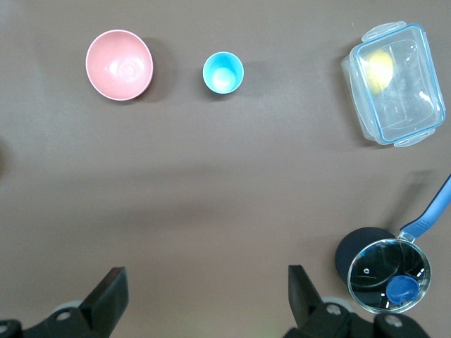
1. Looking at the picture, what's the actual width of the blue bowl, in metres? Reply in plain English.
I'd estimate 0.081m.
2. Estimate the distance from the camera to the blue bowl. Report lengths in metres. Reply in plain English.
That's 0.579m.
